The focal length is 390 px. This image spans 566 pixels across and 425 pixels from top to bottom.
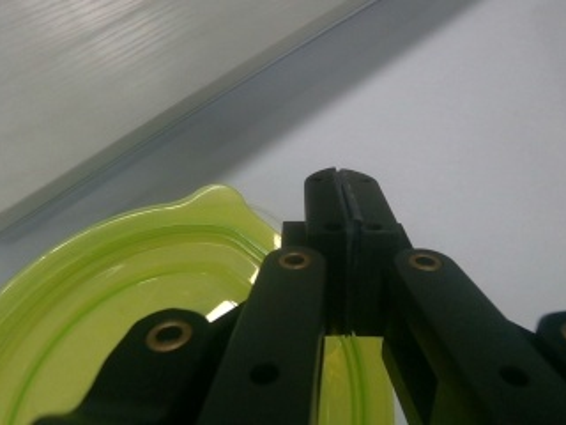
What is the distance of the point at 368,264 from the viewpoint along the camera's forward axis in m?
0.09

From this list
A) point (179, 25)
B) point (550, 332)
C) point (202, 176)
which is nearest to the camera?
point (550, 332)

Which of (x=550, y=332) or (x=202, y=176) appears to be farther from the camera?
(x=202, y=176)

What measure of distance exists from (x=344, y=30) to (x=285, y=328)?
0.696 feet

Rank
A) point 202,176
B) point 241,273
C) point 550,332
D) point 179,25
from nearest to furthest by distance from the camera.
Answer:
point 550,332 < point 241,273 < point 202,176 < point 179,25

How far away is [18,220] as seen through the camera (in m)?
0.17

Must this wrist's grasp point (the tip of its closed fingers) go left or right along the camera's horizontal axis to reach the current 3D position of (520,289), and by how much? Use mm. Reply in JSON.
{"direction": "right", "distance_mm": 87}

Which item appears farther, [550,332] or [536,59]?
[536,59]

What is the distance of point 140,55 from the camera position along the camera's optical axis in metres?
0.20

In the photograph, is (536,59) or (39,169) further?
(536,59)

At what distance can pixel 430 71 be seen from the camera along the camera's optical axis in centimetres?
21.5

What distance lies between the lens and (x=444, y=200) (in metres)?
0.18

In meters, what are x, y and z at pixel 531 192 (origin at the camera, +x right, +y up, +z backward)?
(0.124, 0.010, -0.182)

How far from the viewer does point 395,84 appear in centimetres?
21.0

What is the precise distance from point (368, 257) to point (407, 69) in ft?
0.55

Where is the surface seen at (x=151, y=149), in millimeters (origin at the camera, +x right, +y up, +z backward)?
(-64, 31, -193)

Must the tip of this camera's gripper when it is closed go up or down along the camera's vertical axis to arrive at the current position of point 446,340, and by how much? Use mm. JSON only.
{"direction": "down", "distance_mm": 17}

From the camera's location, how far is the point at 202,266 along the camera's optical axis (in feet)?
0.55

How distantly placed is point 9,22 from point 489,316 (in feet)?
0.85

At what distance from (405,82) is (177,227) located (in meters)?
0.15

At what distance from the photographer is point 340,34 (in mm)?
226

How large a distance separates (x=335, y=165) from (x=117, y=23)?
0.456 feet

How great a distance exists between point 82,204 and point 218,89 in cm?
8.4

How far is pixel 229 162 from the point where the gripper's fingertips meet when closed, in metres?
0.09

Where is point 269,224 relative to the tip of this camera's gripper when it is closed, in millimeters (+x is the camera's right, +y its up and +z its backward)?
(-24, -3, -63)

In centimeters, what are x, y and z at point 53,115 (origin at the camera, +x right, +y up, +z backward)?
(-10.5, 4.4, -18.4)

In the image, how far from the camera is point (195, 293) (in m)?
0.17
